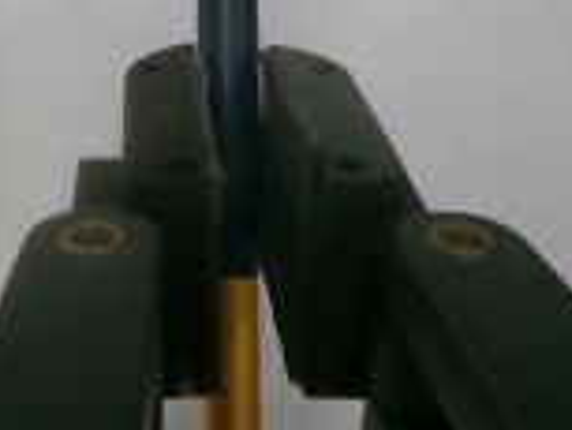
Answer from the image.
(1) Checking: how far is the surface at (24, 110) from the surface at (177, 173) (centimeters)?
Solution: 7.6 centimeters.
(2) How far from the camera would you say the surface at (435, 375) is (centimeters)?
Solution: 7.3 centimeters.
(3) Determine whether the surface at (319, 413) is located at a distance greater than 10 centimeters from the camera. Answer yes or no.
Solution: Yes.
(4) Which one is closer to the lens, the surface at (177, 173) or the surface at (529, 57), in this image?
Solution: The surface at (177, 173).
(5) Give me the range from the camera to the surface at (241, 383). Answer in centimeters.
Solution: 10.2 centimeters.
